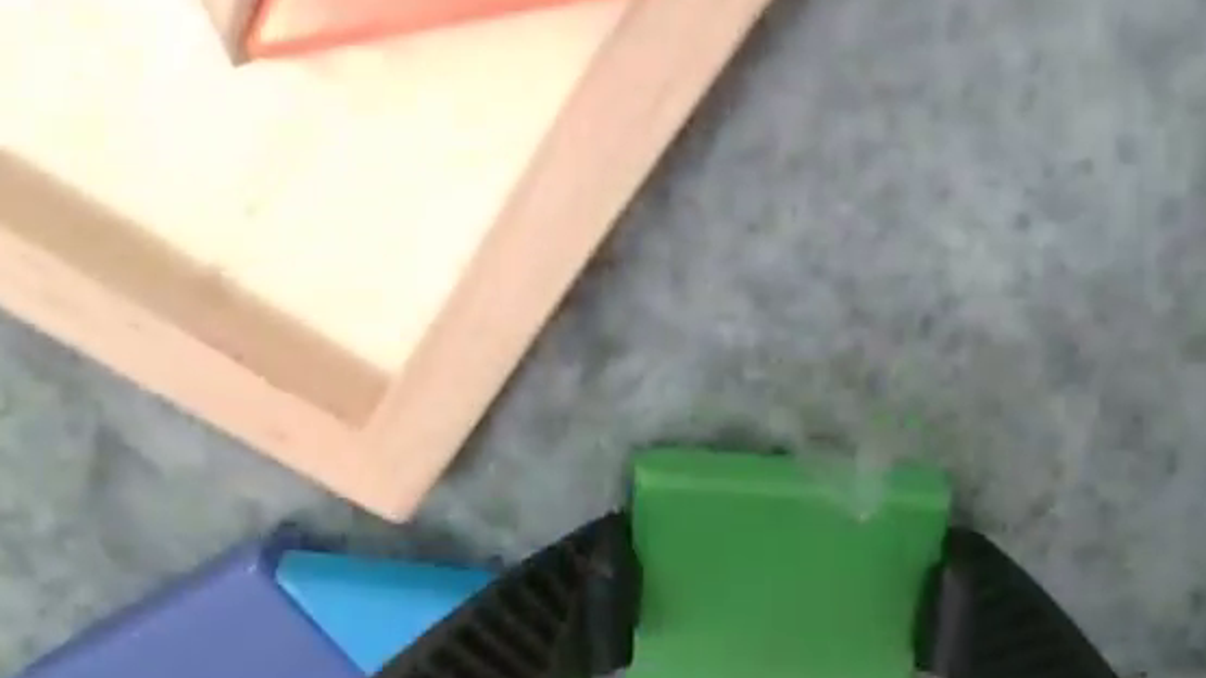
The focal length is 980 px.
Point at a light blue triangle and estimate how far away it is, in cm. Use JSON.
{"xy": [374, 605], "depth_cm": 11.9}
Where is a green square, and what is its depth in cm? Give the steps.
Position in the image: (779, 587)
Opposite edges: (643, 584), (917, 598)
Size in pixels = √((917 − 643)² + (598 − 584)²) = 274 px
True size ≈ 3.2 cm
Depth = focal length × true size / size in pixels = 980 × 3.2 / 274 = 11.4 cm
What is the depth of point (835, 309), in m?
0.11
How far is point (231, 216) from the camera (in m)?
0.10
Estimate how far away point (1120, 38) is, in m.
0.09
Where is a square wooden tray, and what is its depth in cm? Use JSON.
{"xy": [335, 300], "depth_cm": 10.6}
